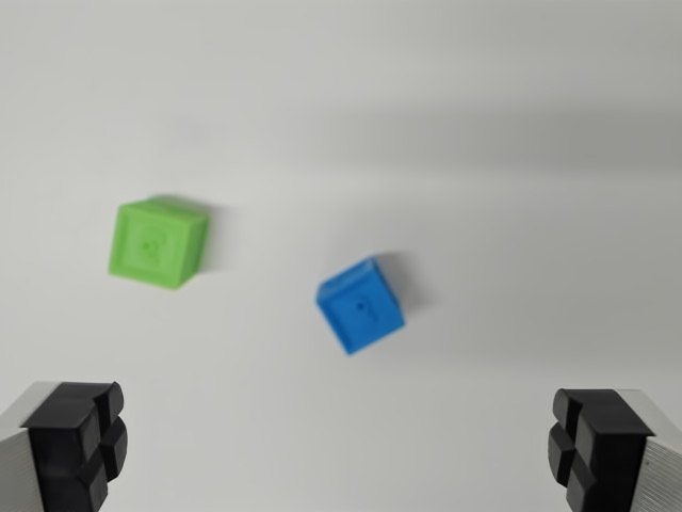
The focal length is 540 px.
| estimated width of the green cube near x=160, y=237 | 3 inches |
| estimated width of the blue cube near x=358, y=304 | 2 inches |
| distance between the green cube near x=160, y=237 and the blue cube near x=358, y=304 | 6 inches |
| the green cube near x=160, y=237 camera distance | 16 inches |
